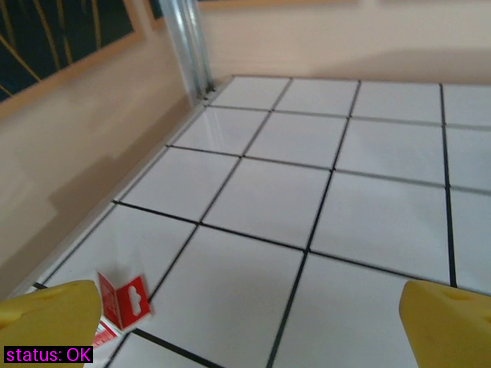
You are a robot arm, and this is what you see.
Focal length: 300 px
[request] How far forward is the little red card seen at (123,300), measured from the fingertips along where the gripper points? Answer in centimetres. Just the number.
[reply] 9.5
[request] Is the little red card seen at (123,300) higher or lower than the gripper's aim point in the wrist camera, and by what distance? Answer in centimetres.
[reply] down: 10.6
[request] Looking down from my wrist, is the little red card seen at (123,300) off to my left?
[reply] Yes
